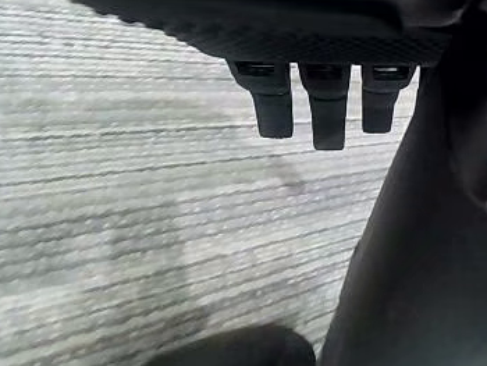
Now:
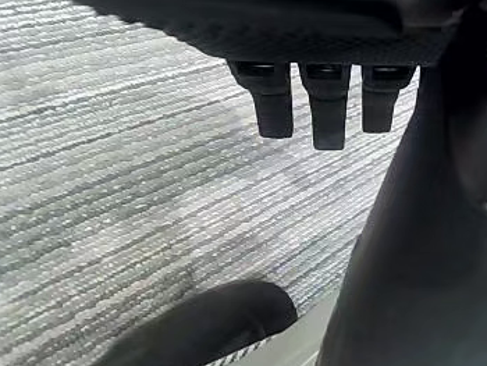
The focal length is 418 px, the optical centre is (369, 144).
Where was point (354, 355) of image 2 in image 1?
on the gripper
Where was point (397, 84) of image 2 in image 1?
on the gripper
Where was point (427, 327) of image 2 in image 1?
on the gripper
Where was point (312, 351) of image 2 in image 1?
out of view
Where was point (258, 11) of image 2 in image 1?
on the gripper
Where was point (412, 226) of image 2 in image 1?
on the gripper
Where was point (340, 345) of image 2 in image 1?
on the gripper
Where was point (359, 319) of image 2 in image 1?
on the gripper
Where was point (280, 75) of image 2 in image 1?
on the gripper
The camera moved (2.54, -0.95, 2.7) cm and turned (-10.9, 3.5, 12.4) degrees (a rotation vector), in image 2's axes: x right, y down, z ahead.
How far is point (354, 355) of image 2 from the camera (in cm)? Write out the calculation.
Match in image 1: it moves with the camera, so can't triangulate
Depth by eye ≈ 8.8 cm
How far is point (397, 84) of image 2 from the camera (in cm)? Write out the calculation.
Match in image 1: it moves with the camera, so can't triangulate
Depth by eye ≈ 11.2 cm
